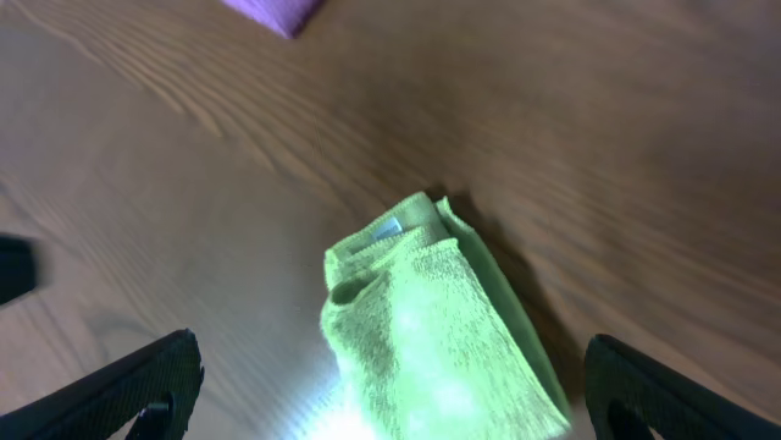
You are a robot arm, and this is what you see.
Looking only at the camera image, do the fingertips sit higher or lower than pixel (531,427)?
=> The fingertips are higher in the camera image.
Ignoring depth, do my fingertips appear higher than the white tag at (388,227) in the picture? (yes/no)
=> No.
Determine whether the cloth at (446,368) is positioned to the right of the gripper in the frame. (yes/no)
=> yes
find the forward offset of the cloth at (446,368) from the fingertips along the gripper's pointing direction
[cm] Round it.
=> The cloth at (446,368): 9 cm.
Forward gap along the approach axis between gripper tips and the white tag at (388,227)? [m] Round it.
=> 0.17 m in the pointing direction.
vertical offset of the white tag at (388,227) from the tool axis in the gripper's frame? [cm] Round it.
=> You'd move 5 cm down.
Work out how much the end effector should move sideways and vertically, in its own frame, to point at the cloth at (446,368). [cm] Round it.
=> Go 3 cm right and 10 cm down.
